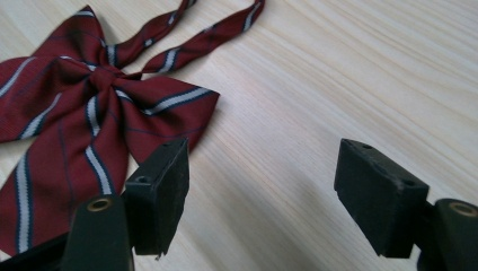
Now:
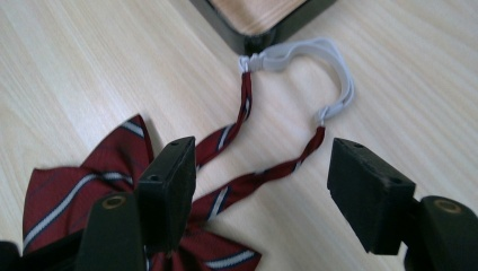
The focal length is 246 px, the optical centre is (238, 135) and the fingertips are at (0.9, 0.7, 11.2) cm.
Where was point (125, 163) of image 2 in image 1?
[75, 47]
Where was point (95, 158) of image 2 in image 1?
[45, 47]
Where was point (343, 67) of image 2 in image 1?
out of view
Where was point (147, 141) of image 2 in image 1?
[97, 25]
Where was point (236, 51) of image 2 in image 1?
out of view
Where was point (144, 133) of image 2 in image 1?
[94, 19]
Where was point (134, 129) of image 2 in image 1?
[84, 15]
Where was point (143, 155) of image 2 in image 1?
[94, 38]
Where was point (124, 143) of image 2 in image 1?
[74, 30]
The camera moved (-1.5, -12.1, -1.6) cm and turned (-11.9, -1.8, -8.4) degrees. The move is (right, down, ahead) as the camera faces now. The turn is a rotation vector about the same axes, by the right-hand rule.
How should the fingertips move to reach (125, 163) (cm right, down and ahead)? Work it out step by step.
Same point in image 1: (75, 47)
Lens distortion: small
Without the rotation = (75, 47) rotated by (11.9, 1.8, 8.4) degrees = (88, -39)
Parallax in y = -39 - 163 = -202 px
Pixels from centre = -39 - 135 = -174 px
Depth = (focal length * move down - pixels from centre * move ahead) / parallax = (246 * (-12.1) - (-174) * (-1.6)) / (-202) = (-2976.6 - 278.4) / (-202) = -3255 / (-202) = 16.1 cm
Right of the camera = (x - centre x) * depth / focal length = (125 - 238) * 16.1 / 246 = -7.4 cm
Down from the camera = (y - centre y) * depth / focal length = (163 - 135) * 16.1 / 246 = 1.8 cm
From the fingertips = (right, down, depth) - fingertips = (-7.4, 1.8, 16.1) - (0.9, 0.7, 11.2) = (-8.3, 1.1, 4.9) cm
Between the fingers? no
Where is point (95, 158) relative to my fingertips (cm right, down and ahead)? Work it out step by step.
Same point in image 1: (45, 47)
Lens distortion: small
Without the rotation = (45, 47) rotated by (11.9, 1.8, 8.4) degrees = (56, -44)
Parallax in y = -44 - 158 = -202 px
Pixels from centre = -44 - 135 = -179 px
Depth = (focal length * move down - pixels from centre * move ahead) / parallax = (246 * (-12.1) - (-179) * (-1.6)) / (-202) = (-2976.6 - 286.4) / (-202) = -3263 / (-202) = 16.2 cm
Right of the camera = (x - centre x) * depth / focal length = (95 - 238) * 16.2 / 246 = -9.4 cm
Down from the camera = (y - centre y) * depth / focal length = (158 - 135) * 16.2 / 246 = 1.5 cm
From the fingertips = (right, down, depth) - fingertips = (-9.4, 1.5, 16.2) - (0.9, 0.7, 11.2) = (-10.3, 0.8, 5.0) cm
Between the fingers? no
